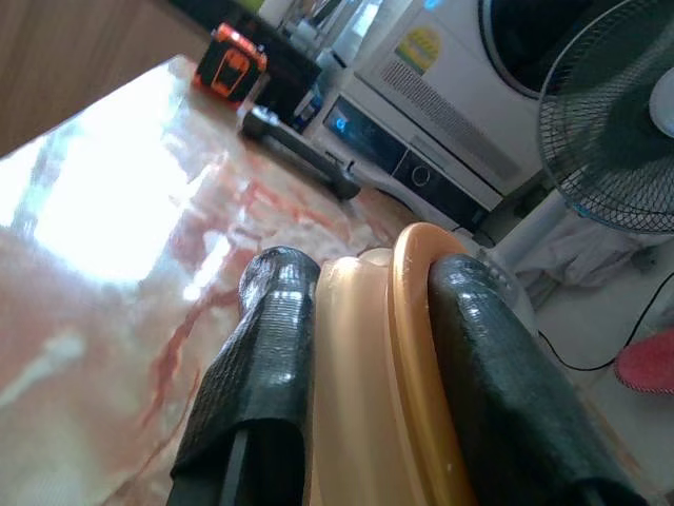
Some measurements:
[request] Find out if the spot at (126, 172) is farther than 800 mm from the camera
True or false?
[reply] false
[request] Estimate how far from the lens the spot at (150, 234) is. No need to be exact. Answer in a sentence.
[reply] I'd say 306 mm.
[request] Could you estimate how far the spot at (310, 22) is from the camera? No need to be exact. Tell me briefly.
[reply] Close to 1011 mm.
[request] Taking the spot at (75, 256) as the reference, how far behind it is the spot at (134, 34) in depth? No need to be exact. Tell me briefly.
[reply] Close to 655 mm.
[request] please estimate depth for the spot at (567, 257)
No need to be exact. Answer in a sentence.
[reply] It's about 975 mm away.
